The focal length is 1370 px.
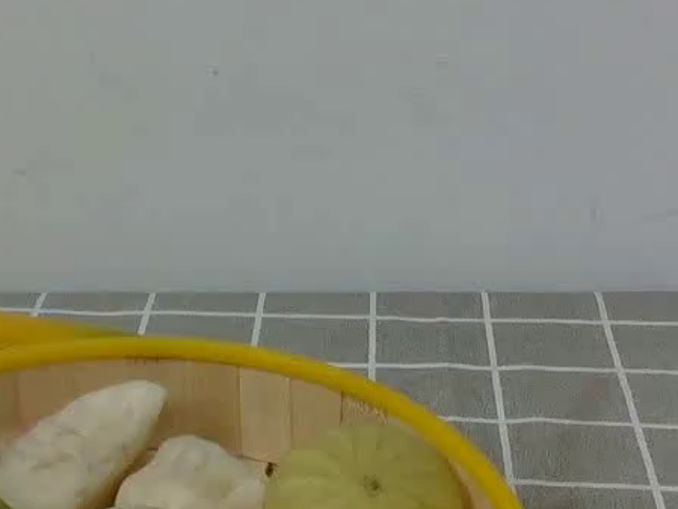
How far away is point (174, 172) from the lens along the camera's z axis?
0.568 metres

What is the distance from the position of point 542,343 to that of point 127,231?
0.180 metres

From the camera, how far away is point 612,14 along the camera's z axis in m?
0.538

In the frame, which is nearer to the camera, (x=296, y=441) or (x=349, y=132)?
(x=296, y=441)

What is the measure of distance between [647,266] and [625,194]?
35mm

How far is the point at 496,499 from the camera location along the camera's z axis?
0.338 metres

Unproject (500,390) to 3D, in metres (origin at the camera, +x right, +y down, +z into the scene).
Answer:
(0.059, 0.050, 0.507)

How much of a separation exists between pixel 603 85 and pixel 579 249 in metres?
0.072

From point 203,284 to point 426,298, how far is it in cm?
9.7

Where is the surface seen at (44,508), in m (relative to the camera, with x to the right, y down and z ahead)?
(-0.081, 0.069, 0.367)

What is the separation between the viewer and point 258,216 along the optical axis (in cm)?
57.7

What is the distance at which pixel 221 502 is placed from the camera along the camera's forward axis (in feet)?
1.189

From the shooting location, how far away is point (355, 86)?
1.810 ft

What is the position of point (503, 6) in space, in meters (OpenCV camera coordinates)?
(0.062, -0.094, 0.537)

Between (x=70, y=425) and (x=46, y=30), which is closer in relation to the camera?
(x=70, y=425)

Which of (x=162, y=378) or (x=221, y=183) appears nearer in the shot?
(x=162, y=378)

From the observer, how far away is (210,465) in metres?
0.366

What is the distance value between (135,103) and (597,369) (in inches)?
8.26

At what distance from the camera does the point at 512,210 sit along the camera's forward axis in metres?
0.577

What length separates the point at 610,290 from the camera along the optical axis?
0.590 m

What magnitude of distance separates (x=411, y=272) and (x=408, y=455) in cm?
24.4
